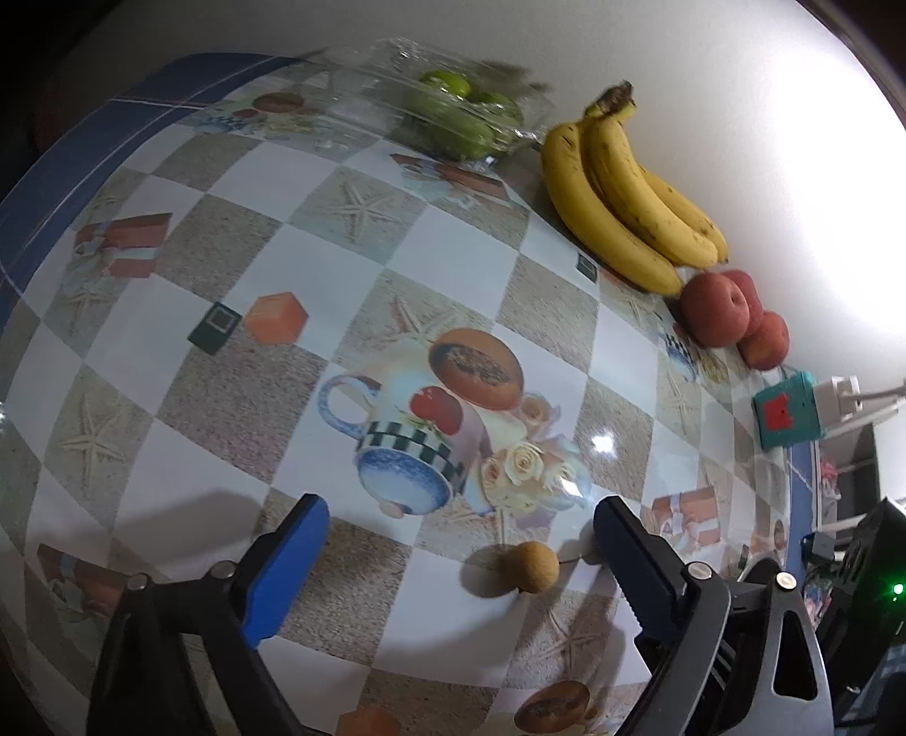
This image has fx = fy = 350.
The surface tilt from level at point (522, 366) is 0 degrees.
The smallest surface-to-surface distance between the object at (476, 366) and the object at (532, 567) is 7 cm.
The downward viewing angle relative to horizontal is 61 degrees.
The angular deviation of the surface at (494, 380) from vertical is 89 degrees.
